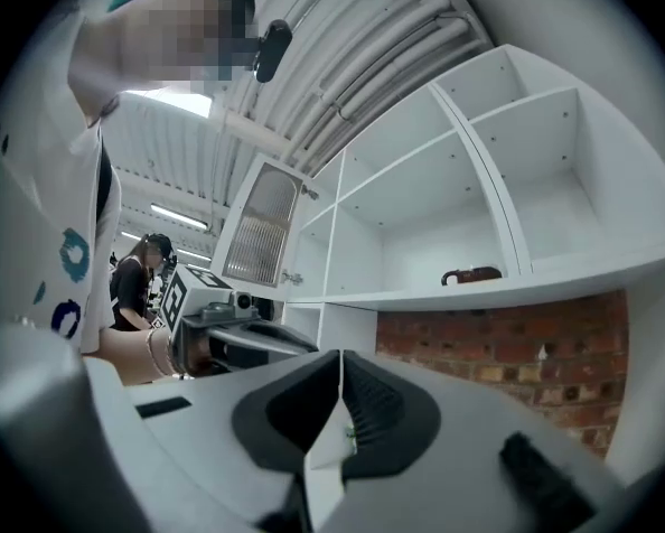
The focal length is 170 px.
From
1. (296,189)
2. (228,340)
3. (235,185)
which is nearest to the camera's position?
(228,340)

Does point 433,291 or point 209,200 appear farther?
point 209,200

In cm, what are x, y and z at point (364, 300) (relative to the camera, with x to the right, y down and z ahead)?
(6.4, 6.9, 33.5)

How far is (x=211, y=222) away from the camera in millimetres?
3305

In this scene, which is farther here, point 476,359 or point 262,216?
point 262,216

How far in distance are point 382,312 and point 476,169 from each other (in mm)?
564

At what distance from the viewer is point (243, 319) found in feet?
0.607

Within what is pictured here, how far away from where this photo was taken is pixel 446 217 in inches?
18.17

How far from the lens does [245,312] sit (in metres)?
0.192

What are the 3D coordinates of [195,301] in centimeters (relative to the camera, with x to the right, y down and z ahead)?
(-13.6, 3.5, 14.1)

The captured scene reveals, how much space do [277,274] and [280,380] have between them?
644 millimetres

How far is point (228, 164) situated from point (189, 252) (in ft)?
12.206

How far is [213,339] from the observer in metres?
0.136

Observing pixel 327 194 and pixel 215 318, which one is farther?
pixel 327 194

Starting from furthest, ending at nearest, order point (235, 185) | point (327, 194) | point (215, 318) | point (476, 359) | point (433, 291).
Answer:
point (235, 185)
point (327, 194)
point (476, 359)
point (433, 291)
point (215, 318)

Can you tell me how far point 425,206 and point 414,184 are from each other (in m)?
0.110

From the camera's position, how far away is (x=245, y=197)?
65.4 centimetres

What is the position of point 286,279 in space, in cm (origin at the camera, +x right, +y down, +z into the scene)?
(-19.3, 5.3, 69.2)

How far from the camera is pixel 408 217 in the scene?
556mm

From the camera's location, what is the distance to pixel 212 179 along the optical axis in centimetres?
227.1

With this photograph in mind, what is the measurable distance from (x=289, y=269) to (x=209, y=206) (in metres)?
3.411

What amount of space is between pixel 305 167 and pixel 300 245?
46.48 inches

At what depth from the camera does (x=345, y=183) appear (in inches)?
23.27
